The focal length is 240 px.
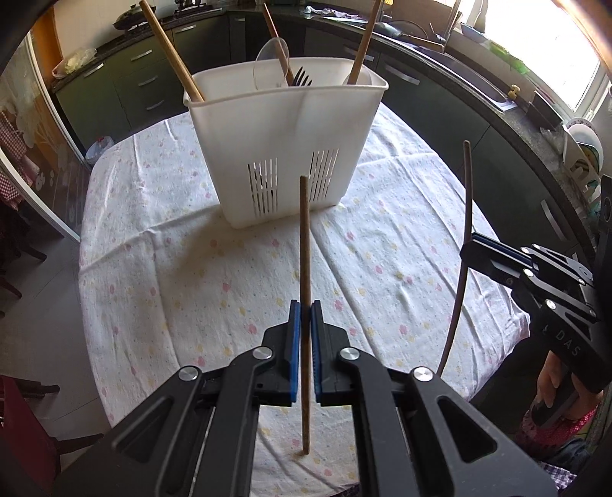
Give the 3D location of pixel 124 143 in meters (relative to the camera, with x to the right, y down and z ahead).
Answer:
(-0.339, -0.202, 0.312)

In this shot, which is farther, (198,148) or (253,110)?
(198,148)

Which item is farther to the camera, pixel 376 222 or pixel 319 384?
pixel 376 222

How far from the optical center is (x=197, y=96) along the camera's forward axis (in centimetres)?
11.0

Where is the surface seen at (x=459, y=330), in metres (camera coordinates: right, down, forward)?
(0.184, 0.095, 0.222)

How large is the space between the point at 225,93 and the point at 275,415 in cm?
28.1

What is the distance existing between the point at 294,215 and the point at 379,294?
0.418ft

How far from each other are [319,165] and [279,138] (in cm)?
5.3

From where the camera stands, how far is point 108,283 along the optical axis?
8.17 inches

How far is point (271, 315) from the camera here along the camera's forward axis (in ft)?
0.711

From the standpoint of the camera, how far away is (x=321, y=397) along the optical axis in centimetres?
6.6

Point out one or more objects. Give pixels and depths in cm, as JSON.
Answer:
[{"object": "white tablecloth", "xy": [383, 244], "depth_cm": 26.1}, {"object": "white plastic utensil caddy", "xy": [285, 149], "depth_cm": 16.8}, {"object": "table", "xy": [126, 267], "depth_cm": 21.9}]

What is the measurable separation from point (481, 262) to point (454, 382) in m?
0.172

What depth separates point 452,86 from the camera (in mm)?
418

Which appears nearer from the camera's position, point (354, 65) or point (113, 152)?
point (354, 65)

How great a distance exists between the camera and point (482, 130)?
42.5cm

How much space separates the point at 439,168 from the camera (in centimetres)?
33.5

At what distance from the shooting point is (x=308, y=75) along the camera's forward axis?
160mm
